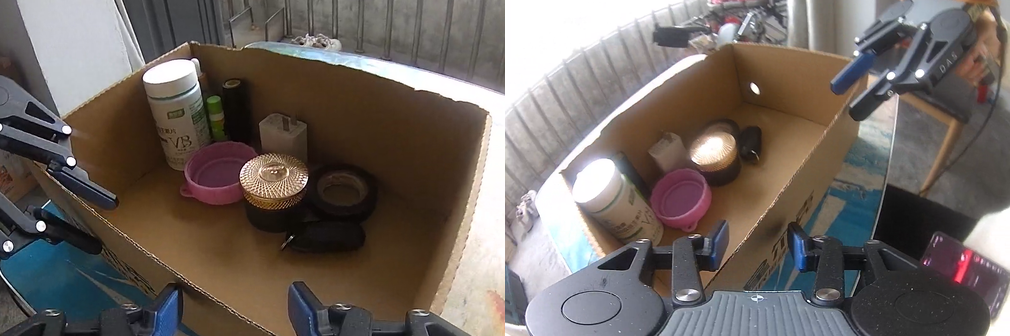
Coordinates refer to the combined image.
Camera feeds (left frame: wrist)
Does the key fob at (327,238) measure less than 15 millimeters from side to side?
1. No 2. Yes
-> 1
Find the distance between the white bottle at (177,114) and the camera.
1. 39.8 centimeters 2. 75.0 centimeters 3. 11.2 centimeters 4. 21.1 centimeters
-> 1
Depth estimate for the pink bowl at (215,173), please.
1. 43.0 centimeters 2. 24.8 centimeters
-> 1
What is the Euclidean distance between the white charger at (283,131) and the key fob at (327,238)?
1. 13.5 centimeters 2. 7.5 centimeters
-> 1
